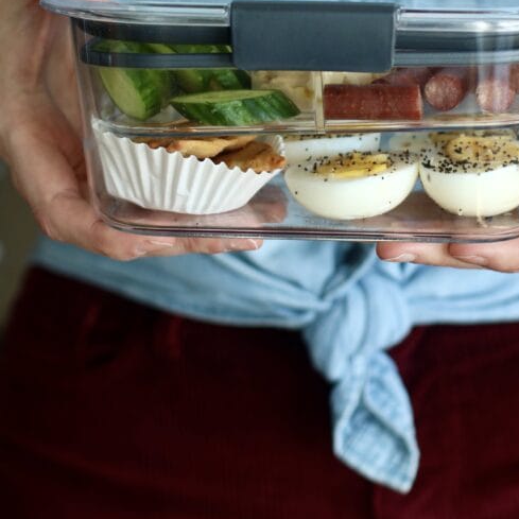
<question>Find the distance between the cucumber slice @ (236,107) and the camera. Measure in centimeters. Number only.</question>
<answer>61.1</answer>
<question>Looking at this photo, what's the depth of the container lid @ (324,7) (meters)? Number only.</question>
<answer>0.594</answer>
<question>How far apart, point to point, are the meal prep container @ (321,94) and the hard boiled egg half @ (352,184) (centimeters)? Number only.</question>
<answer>3.8</answer>
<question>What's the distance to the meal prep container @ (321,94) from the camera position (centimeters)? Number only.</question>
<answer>61.4</answer>
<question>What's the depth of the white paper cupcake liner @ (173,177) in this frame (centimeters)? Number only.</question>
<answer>62.7</answer>
